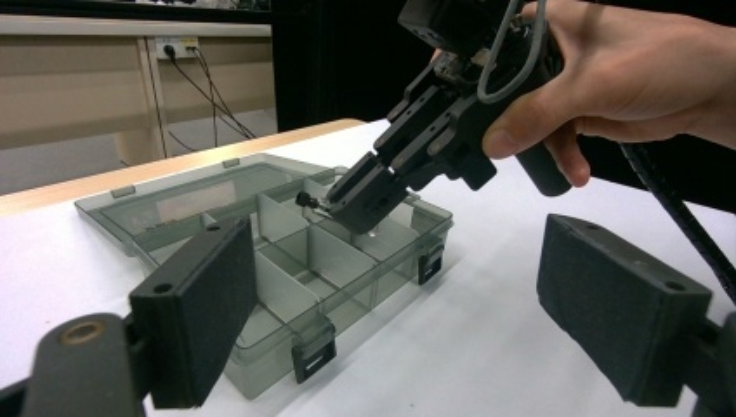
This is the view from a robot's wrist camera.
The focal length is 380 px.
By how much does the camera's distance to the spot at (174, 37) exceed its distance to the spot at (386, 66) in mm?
167
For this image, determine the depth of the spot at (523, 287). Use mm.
301
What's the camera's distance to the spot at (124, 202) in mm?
353
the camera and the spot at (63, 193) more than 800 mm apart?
no
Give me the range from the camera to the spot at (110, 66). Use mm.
1177
